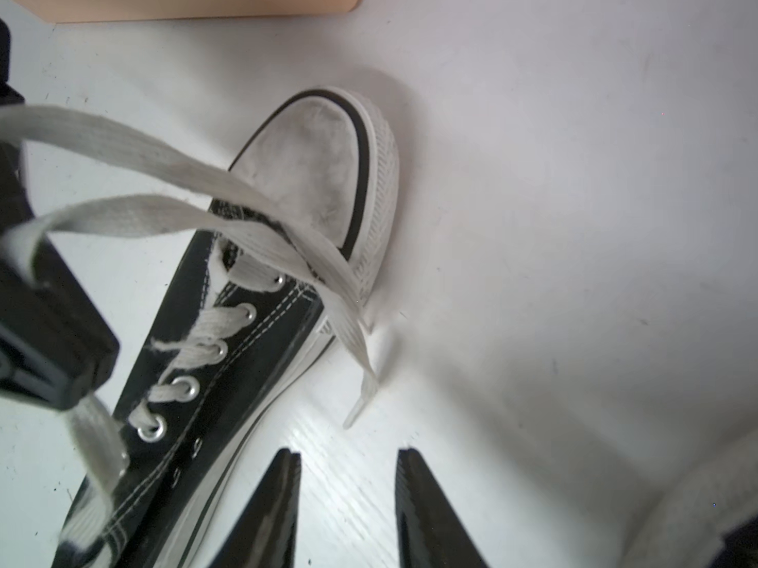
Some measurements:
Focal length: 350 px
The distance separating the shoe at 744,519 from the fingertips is 9.5 centimeters.
